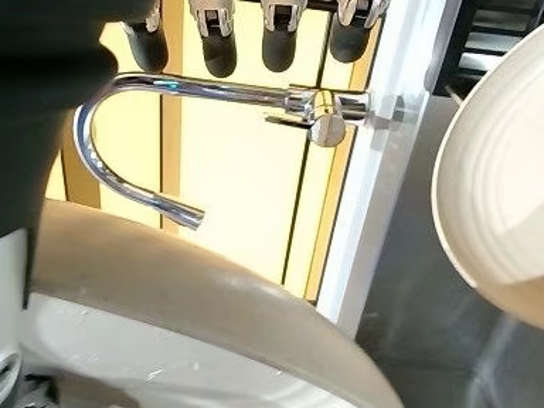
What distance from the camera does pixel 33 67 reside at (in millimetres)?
57

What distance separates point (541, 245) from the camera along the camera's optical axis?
262 mm

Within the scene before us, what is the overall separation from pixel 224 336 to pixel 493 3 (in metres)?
0.407

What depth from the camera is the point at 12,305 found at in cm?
8.1

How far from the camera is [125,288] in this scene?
0.380 feet

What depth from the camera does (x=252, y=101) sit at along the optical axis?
19.95 inches

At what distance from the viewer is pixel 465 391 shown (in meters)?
0.649

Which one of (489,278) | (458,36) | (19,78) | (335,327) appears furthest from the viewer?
(458,36)

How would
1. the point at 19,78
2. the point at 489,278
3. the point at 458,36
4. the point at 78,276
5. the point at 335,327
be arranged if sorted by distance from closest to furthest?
1. the point at 19,78
2. the point at 78,276
3. the point at 335,327
4. the point at 489,278
5. the point at 458,36

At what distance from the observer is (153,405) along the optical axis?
1.036 ft

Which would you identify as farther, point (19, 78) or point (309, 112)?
point (309, 112)

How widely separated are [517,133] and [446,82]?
0.178m

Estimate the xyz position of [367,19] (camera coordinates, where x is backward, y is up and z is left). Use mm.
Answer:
(-160, 66, -33)

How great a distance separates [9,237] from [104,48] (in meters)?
0.035

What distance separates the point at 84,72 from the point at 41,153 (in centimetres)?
1.5

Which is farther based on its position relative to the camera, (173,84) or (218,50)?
(173,84)

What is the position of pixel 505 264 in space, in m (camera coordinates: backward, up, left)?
(-0.261, -0.032, -0.125)

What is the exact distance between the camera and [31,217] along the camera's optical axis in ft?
0.243

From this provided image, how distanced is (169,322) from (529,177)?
23.9 cm

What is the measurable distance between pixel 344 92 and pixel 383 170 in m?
0.098

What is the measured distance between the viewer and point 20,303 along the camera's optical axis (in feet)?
0.275

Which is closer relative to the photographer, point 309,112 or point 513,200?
point 513,200

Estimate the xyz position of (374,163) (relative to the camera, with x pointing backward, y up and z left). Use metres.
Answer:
(-0.506, 0.045, -0.112)
